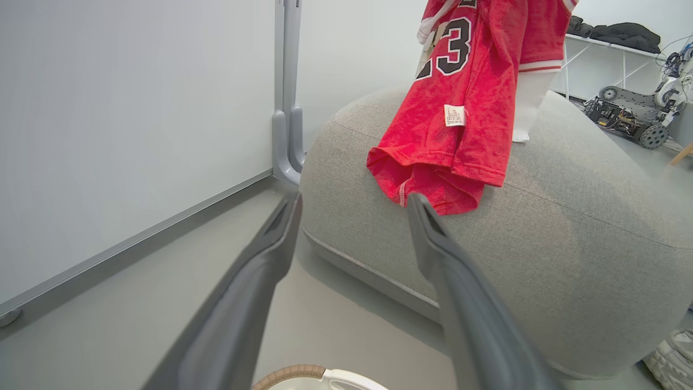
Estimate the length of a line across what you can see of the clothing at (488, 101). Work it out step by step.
Physical span ≈ 17.9 cm
Endpoints: (417, 74), (535, 120)
Span in pixels = √((535 - 417)² + (120 - 74)²) = 127 px
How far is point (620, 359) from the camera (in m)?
0.32
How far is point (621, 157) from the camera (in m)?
0.39
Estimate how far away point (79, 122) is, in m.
0.34
